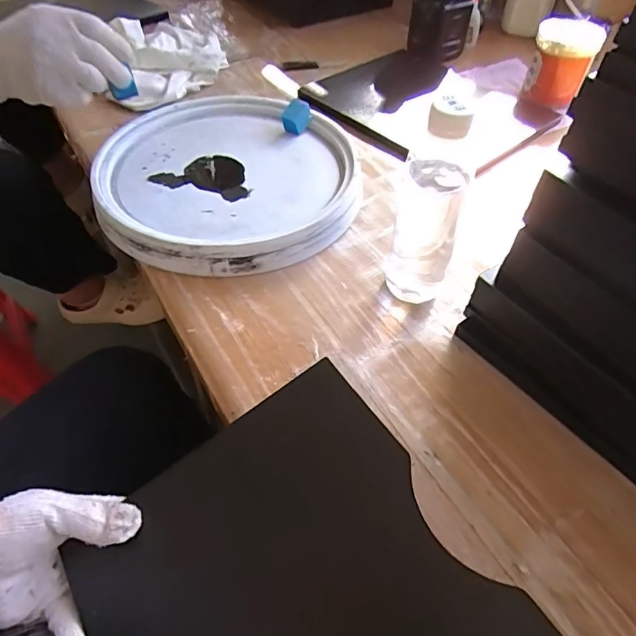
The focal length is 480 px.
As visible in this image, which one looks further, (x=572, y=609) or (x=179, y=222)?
(x=179, y=222)

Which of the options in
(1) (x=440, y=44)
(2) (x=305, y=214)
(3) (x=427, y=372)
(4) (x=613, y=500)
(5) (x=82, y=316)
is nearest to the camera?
(4) (x=613, y=500)

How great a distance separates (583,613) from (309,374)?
236 millimetres

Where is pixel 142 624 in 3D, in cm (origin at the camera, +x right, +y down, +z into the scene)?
(-12.3, 21.5, 33.7)

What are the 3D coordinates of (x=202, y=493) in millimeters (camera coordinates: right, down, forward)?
(-87, 132, 359)

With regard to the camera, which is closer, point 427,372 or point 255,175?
point 427,372

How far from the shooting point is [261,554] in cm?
36.4

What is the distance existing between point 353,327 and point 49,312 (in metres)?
1.54

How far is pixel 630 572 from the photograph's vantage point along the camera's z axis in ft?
1.03

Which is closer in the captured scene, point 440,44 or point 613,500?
point 613,500

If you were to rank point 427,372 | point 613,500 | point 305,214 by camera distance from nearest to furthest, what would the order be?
point 613,500 < point 427,372 < point 305,214

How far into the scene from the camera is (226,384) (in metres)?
0.40

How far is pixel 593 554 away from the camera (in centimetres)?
32.1

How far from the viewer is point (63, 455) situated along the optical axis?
0.50m

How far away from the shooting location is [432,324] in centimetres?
44.3

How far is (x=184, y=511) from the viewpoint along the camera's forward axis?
1.169 feet

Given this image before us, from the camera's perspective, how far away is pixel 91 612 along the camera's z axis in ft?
1.08

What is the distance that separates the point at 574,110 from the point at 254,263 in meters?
0.29

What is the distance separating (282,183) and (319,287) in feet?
0.46

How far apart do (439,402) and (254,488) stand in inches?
6.38

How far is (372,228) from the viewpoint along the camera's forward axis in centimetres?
52.1

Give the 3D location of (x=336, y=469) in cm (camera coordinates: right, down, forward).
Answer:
(1.4, 11.7, 37.2)

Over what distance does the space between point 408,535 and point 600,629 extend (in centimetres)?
12.9
